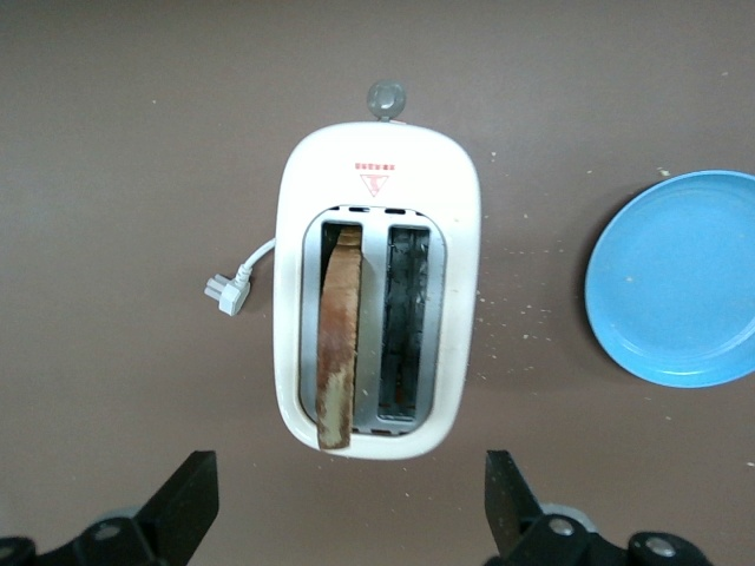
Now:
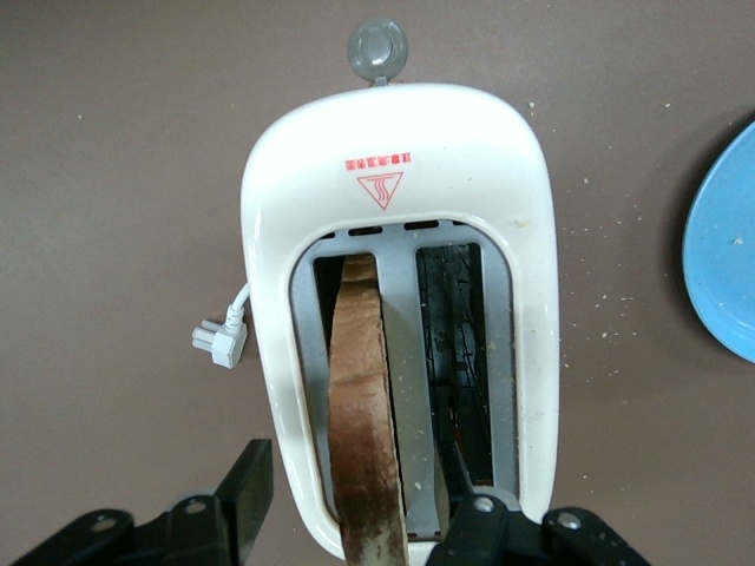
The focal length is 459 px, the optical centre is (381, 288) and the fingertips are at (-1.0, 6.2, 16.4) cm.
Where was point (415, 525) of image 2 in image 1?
[359, 422]
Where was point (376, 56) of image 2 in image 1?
[385, 103]
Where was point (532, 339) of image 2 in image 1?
[454, 296]
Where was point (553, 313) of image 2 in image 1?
[471, 282]
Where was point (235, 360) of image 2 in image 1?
[236, 310]
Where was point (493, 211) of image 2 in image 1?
[441, 210]
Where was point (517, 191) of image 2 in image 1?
[458, 200]
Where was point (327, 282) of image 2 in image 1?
[327, 242]
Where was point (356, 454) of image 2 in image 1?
[334, 322]
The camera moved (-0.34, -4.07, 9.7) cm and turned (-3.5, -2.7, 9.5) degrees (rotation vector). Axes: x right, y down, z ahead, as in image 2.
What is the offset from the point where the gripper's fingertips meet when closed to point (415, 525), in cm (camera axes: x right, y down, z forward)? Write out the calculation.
Same point in image 1: (359, 422)
Lens distortion: small
Corrected for the turn = (359, 422) rotated by (3.5, 2.7, -9.5) degrees = (400, 392)
Parallax in y = 392 - 525 = -133 px
Pixels from centre = 392 - 288 = 104 px
Depth = (focal length · move down - pixels from centre · move ahead) / parallax = (459 · (-4.07) - 104 · 9.7) / (-133) = (-1868.13 - 1008.8) / (-133) = -2876.93 / (-133) = 21.6 cm
Right of the camera = (x - centre x) · depth / focal length = (415 - 381) · 21.6 / 459 = 1.6 cm
Down from the camera = (y - centre y) · depth / focal length = (525 - 288) · 21.6 / 459 = 11.2 cm
Offset = (right, down, depth) - fingertips = (1.6, 11.2, 21.6) - (-1.0, 6.2, 16.4) = (2.6, 5.0, 5.2) cm
Between the fingers? no
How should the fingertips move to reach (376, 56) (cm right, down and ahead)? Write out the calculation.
Same point in image 1: (385, 103)
Lens distortion: small
Corrected for the turn = (385, 103) rotated by (3.5, 2.7, -9.5) degrees = (373, 70)
Parallax in y = 70 - 56 = 14 px
Pixels from centre = 70 - 288 = -218 px
Depth = (focal length · move down - pixels from centre · move ahead) / parallax = (459 · (-4.07) - (-218) · 9.7) / 14 = (-1868.13 - (-2114.6)) / 14 = 246.47 / 14 = 17.6 cm
Right of the camera = (x - centre x) · depth / focal length = (376 - 381) · 17.6 / 459 = -0.2 cm
Down from the camera = (y - centre y) · depth / focal length = (56 - 288) · 17.6 / 459 = -8.9 cm
Offset = (right, down, depth) - fingertips = (-0.2, -8.9, 17.6) - (-1.0, 6.2, 16.4) = (0.8, -15.1, 1.2) cm
Between the fingers? no
